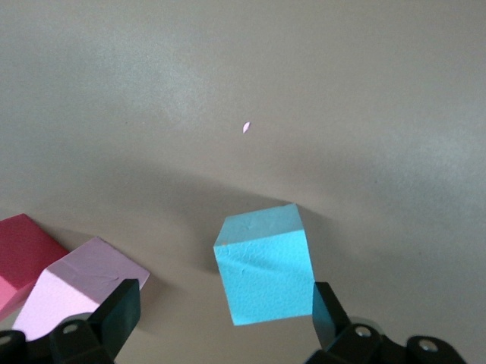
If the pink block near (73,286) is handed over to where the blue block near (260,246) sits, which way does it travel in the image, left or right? right
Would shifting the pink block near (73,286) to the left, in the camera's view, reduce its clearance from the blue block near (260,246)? no
